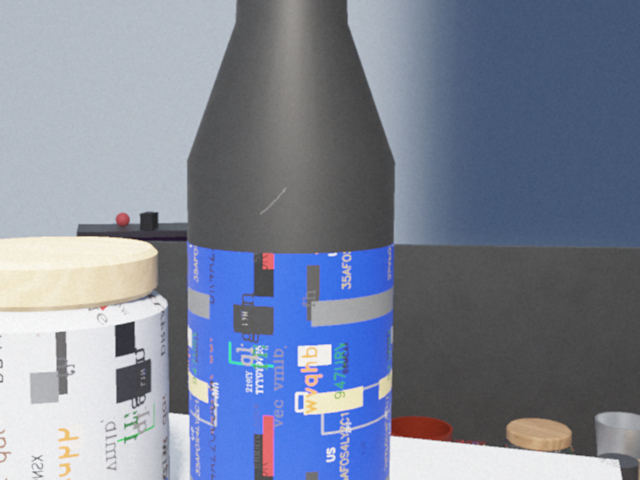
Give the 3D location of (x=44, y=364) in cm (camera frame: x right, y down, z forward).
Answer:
(-8.1, 3.7, 24.7)

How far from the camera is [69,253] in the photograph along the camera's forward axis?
0.880 ft

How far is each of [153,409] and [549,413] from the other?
1198 mm

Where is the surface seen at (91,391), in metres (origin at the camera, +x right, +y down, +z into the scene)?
(-0.069, 0.046, 0.254)

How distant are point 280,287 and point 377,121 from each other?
0.06 meters

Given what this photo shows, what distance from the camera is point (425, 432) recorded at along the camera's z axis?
114.0 centimetres

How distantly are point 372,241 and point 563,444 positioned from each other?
0.78 meters

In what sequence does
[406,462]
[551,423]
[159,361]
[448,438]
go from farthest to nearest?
[448,438]
[551,423]
[406,462]
[159,361]

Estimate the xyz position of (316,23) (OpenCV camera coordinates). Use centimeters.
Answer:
(-0.1, -5.8, 22.5)

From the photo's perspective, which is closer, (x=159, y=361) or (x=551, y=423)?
(x=159, y=361)

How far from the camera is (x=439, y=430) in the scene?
112.7 centimetres

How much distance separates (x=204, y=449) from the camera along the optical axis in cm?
23.4

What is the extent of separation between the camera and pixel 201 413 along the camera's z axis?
0.23 metres

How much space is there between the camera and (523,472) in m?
0.37

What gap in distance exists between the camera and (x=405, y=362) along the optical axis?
4.492 feet

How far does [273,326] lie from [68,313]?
71 mm

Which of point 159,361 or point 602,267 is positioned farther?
point 602,267

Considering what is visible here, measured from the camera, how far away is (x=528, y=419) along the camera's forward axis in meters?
0.99

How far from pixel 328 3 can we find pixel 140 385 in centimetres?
13.1

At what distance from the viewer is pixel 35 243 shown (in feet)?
0.96

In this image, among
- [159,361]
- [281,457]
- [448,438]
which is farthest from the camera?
[448,438]

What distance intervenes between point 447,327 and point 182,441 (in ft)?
3.26

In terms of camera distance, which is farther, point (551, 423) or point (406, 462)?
point (551, 423)
